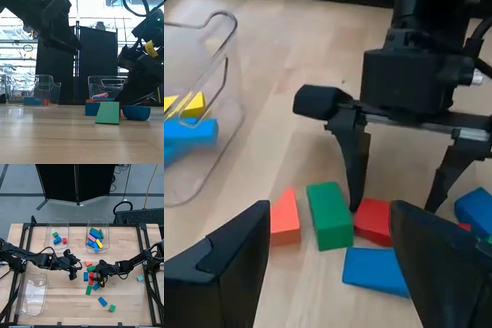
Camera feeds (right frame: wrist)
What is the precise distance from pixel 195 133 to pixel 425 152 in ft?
0.76

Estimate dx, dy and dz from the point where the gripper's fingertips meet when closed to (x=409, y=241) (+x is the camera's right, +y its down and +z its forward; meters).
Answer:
(0.024, 0.003, -0.020)

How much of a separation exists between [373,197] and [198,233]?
160 mm

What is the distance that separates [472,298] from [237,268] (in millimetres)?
52

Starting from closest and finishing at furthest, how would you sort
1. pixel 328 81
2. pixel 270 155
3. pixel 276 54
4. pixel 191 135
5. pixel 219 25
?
pixel 191 135
pixel 270 155
pixel 328 81
pixel 276 54
pixel 219 25

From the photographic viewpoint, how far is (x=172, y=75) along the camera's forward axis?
0.37 m

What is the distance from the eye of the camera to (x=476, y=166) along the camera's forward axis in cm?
30.7

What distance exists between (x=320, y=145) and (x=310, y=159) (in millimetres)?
22

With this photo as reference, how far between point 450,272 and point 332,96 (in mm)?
188

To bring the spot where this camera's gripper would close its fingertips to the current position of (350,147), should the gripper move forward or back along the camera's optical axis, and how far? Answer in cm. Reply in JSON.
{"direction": "forward", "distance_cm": 13.5}

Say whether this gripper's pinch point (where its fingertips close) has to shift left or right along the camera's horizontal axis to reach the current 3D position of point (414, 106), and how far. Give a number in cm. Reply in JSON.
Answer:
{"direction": "right", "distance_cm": 5.7}

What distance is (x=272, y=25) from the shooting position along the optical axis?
0.45 metres

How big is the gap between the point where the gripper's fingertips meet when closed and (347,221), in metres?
0.13

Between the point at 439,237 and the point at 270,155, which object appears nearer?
the point at 439,237

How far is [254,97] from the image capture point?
1.160ft

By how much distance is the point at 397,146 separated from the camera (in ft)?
1.04

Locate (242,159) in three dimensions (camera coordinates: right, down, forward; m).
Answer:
(-0.088, -0.005, 0.298)

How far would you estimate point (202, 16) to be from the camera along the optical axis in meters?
0.46

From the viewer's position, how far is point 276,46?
41.5 cm

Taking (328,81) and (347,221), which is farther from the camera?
(328,81)

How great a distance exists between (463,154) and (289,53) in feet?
0.93

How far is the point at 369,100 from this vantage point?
0.690 feet

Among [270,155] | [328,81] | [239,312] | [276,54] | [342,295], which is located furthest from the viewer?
[276,54]

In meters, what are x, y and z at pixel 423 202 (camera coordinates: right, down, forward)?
(0.087, 0.035, 0.281)

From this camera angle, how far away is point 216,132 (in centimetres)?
28.6

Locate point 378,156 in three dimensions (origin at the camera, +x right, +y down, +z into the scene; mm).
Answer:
(51, -8, 309)
